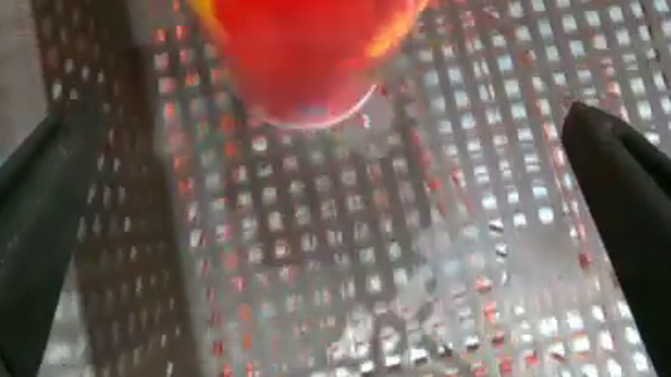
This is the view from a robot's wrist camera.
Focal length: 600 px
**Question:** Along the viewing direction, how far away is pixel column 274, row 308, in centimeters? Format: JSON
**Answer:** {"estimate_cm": 25.3}

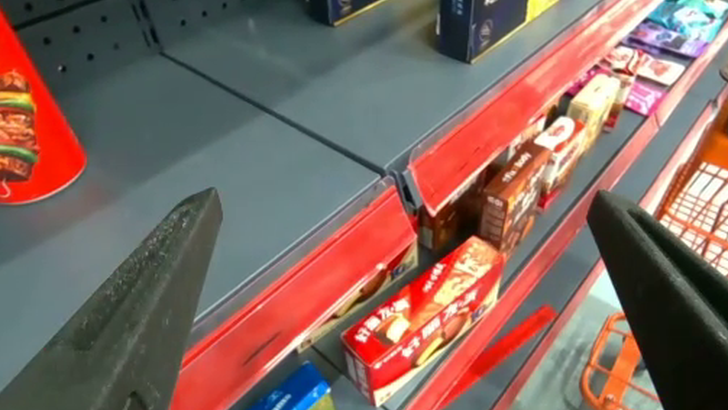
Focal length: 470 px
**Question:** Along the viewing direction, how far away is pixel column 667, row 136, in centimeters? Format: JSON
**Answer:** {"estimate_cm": 121.1}

